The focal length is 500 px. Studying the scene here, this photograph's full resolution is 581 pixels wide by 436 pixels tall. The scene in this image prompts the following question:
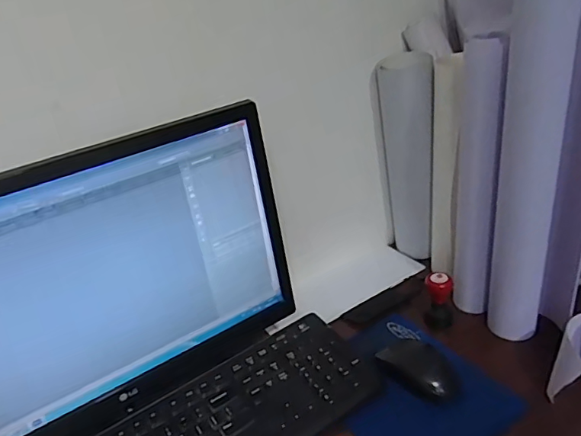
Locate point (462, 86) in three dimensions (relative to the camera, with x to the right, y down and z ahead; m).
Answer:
(0.212, -0.162, 0.612)

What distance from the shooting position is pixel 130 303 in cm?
51.0

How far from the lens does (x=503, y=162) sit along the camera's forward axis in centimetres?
58.1

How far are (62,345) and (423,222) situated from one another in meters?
0.554

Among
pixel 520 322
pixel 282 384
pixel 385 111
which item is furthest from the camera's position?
pixel 385 111

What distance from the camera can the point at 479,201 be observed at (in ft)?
2.095

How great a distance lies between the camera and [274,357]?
638 mm

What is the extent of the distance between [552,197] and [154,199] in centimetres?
44.7

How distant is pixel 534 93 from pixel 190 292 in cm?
42.5

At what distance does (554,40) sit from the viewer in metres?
0.497

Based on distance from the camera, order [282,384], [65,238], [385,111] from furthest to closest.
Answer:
[385,111], [282,384], [65,238]

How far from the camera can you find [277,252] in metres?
0.600

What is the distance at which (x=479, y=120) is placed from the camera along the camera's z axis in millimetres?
585

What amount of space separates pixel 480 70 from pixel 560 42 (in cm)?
8.4

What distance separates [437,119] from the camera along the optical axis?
0.698 m

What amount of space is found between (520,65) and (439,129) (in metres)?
0.188

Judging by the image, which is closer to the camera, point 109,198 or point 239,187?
point 109,198

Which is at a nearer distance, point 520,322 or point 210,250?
point 210,250

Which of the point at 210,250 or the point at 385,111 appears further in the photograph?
the point at 385,111

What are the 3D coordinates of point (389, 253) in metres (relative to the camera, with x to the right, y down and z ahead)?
(0.174, 0.062, 0.875)

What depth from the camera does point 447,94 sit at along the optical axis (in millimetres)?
660

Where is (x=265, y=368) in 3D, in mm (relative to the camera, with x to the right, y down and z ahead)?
(-31, 189, 623)
